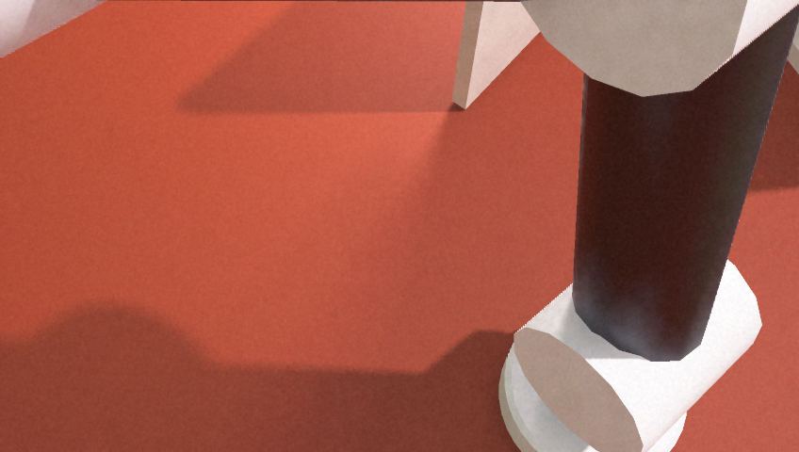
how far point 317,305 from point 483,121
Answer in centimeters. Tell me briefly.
It comes to 21.1 centimeters.
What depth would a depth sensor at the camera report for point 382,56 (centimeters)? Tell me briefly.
That's 69.4 centimeters.
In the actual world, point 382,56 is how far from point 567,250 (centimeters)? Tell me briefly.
Best guess: 23.5 centimeters.
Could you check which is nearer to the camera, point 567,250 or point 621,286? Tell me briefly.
That's point 621,286.
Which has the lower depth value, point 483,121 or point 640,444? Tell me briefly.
Point 640,444 is closer to the camera.
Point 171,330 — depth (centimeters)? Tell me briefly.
56.9 centimeters, roughly.
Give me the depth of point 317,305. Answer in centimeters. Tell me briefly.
About 58.2 centimeters.
